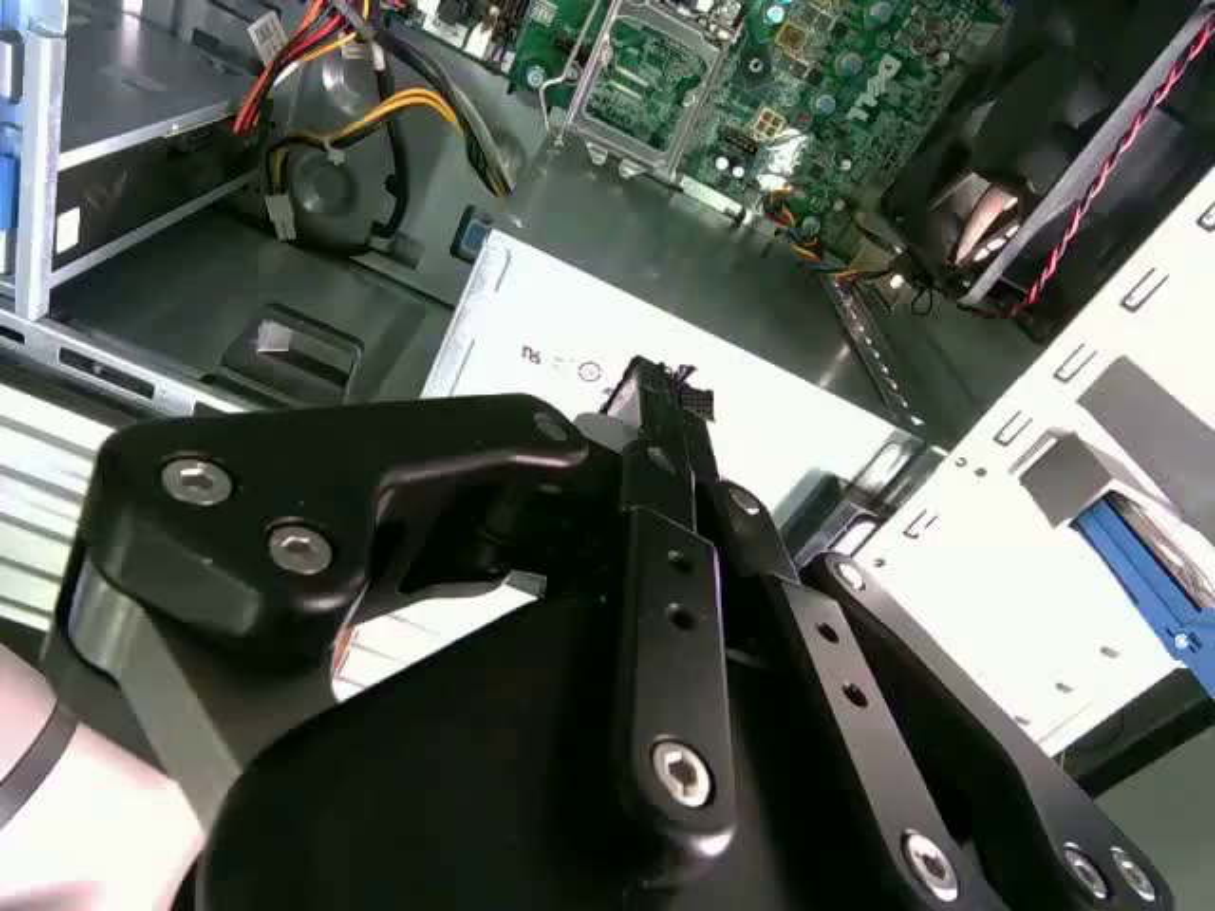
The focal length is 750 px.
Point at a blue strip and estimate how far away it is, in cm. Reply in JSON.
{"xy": [1140, 558], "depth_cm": 33.2}
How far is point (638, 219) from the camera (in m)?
0.259
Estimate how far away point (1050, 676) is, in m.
0.495
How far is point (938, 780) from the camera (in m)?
0.095
